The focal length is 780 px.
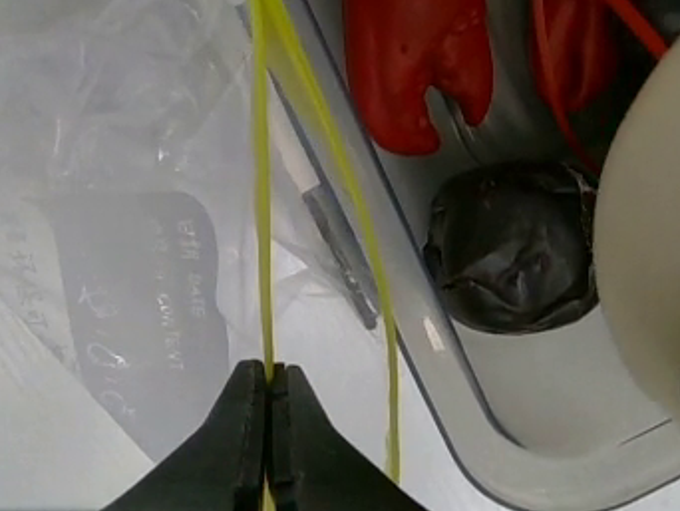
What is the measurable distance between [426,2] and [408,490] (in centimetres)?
18.4

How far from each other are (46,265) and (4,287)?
0.054 ft

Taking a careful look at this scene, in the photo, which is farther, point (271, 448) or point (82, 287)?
point (82, 287)

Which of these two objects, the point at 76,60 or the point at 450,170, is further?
the point at 450,170

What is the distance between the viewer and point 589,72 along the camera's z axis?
0.244 m

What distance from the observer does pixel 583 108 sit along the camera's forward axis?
0.255 meters

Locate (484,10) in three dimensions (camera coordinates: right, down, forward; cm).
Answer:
(4.2, -7.2, 23.4)

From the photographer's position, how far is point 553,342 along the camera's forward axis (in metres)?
0.249

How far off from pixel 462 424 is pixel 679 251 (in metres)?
0.117

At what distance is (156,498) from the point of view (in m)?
0.080

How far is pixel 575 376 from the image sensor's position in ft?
0.780

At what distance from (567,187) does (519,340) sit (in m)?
0.050

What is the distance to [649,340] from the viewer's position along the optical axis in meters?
0.095

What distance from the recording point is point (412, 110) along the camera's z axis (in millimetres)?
243

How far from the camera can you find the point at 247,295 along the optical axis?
261 millimetres

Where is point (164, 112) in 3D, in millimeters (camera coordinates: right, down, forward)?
(-54, -44, 235)

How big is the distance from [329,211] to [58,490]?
0.170 m

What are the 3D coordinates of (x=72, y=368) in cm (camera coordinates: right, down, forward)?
(-9.2, 3.9, 26.0)

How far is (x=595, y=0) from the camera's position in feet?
0.769

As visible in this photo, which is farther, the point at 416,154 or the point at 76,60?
the point at 416,154

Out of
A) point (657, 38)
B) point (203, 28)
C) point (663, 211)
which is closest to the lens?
point (663, 211)

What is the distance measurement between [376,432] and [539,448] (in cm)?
9.3

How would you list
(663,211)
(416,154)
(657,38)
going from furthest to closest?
1. (416,154)
2. (657,38)
3. (663,211)
